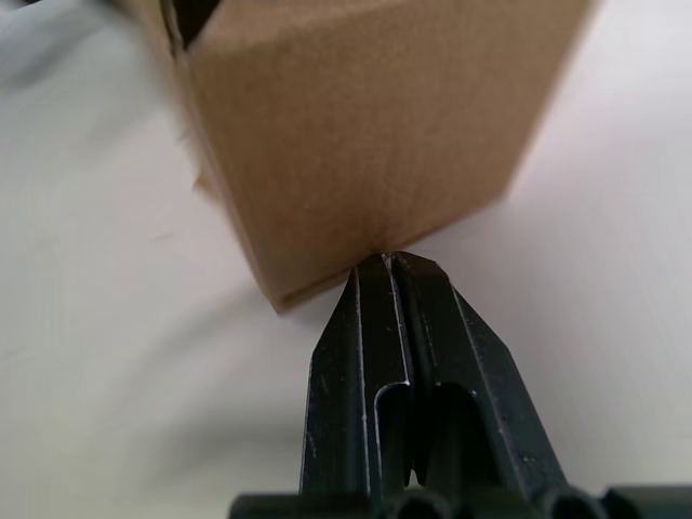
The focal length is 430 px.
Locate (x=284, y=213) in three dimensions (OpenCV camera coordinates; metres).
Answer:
(-0.010, -0.007, 0.071)

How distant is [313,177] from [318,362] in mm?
29

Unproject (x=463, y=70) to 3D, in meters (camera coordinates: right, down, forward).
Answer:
(0.019, -0.030, 0.067)

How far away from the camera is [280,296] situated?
91mm

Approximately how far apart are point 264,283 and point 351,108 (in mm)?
41

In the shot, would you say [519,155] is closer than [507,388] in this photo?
No

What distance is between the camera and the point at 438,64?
0.063 meters

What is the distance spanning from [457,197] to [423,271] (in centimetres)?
3.2

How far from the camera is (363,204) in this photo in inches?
3.16

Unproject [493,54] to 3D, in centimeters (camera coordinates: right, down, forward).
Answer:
(2.4, -3.3, 6.8)

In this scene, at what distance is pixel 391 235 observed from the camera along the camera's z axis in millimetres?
96

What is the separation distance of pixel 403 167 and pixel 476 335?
0.033 meters

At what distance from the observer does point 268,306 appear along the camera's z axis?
10.0 cm

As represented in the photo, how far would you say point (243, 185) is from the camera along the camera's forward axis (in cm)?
6.3

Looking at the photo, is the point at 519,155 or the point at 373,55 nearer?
the point at 373,55

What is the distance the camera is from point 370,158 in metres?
0.072

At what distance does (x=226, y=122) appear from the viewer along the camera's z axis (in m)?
0.054

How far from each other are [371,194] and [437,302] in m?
0.024

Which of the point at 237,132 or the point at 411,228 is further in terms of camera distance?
the point at 411,228

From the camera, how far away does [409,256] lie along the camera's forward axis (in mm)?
79
